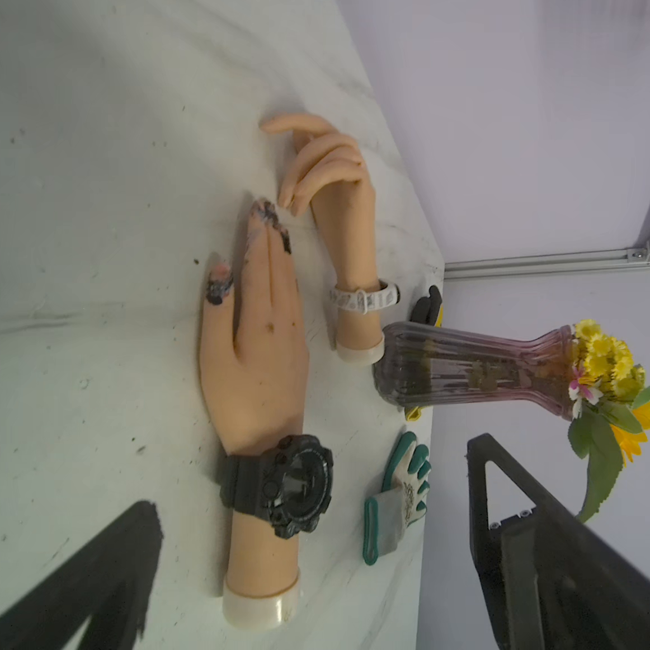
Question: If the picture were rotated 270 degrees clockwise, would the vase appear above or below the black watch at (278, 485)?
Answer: above

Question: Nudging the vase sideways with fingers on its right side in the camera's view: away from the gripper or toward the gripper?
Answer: toward the gripper

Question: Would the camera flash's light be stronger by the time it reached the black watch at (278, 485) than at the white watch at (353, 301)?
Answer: yes

